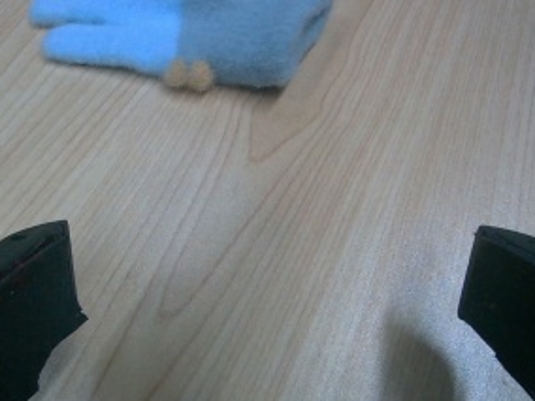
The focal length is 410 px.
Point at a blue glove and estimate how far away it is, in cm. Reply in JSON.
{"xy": [208, 36], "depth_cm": 14.9}
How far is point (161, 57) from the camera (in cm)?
15.4
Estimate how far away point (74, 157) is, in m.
0.140
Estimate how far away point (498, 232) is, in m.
0.080
